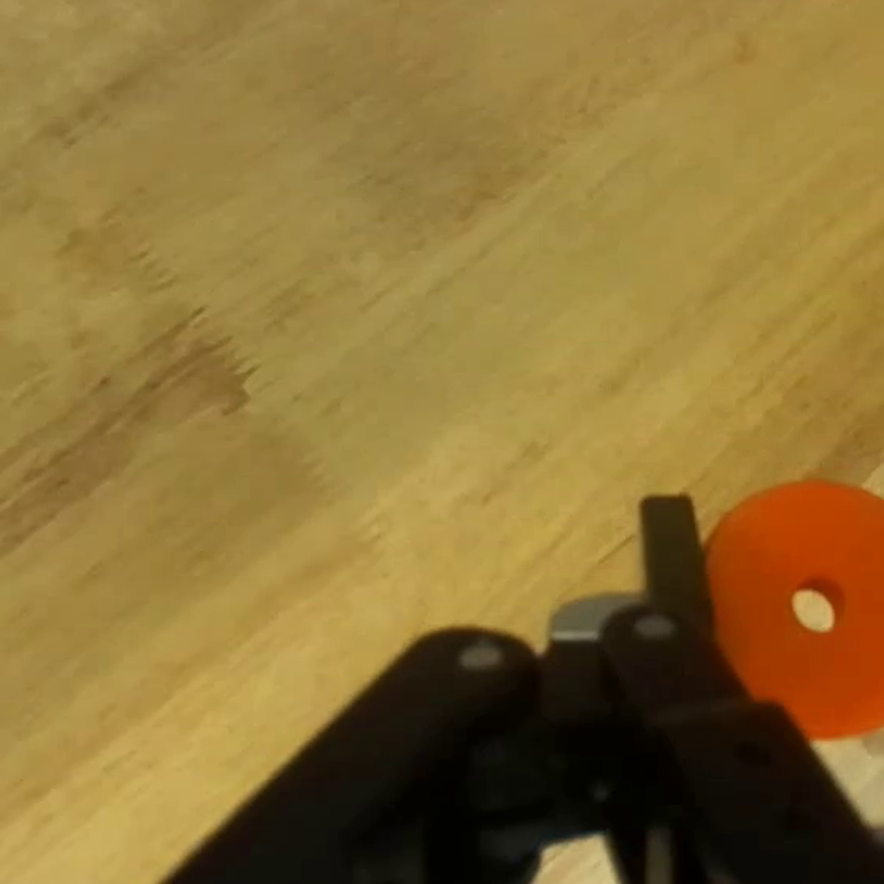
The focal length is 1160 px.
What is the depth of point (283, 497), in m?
0.262
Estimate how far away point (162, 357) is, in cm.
26.8
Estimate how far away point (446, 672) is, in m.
0.115
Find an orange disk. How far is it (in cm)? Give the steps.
Pixel: (814, 537)
Endpoints: (812, 481), (849, 735)
Size in pixels = √((849 - 812)² + (735 - 481)²) = 257 px
Actual size ≈ 3.7 cm
Depth = focal length × actual size / size in pixels = 1160 × 3.7 / 257 = 16.7 cm
